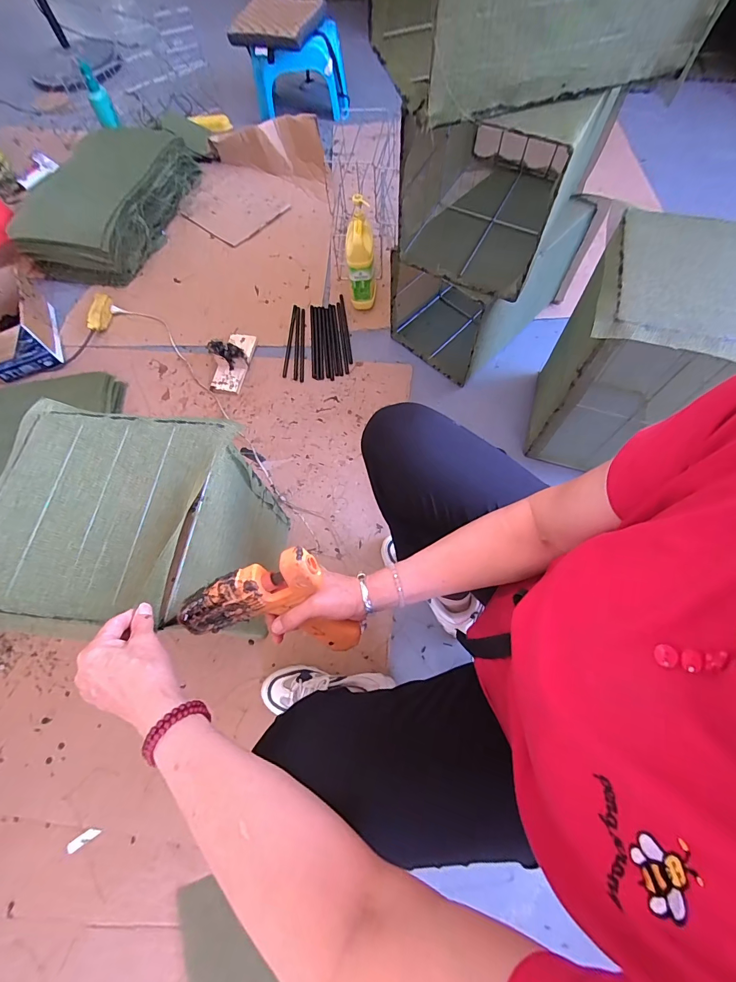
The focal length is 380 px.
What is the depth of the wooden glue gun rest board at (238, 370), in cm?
105.2
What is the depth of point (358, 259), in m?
1.036
